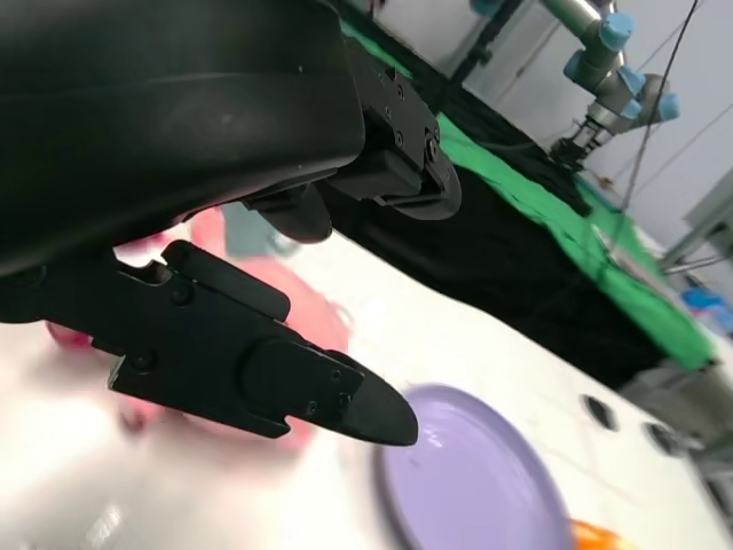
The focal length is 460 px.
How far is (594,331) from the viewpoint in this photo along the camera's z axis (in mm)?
950

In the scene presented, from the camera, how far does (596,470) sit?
1.790 feet

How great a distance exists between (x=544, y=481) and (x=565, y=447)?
0.130 metres

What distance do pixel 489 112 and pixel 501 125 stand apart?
46 mm

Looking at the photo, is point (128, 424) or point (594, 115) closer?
point (128, 424)

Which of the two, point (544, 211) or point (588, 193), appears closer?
point (544, 211)

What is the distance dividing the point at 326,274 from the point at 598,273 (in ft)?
2.086

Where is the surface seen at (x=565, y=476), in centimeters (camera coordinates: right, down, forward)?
(21.4, 22.4, 50.2)

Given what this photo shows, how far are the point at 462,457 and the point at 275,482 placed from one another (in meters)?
0.188

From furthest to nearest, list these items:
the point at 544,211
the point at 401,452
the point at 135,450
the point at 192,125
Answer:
the point at 544,211 → the point at 401,452 → the point at 135,450 → the point at 192,125

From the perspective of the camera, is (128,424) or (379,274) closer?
(128,424)

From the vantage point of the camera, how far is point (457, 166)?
2.811 feet

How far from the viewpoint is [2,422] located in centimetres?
24.4

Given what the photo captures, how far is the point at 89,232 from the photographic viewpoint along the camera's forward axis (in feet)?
0.203

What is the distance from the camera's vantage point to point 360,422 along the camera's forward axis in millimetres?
112

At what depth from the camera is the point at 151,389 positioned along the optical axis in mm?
82

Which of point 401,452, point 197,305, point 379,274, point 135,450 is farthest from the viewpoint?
point 379,274

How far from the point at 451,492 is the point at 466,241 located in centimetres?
60.9

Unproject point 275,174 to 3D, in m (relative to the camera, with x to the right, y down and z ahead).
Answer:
(-0.016, -0.017, 0.075)

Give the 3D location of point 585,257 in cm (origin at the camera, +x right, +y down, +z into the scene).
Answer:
(42.6, -3.6, 90.5)

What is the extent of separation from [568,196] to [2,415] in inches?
46.98

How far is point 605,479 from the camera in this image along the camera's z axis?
21.35 inches

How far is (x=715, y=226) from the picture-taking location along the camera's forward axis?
4.543 feet
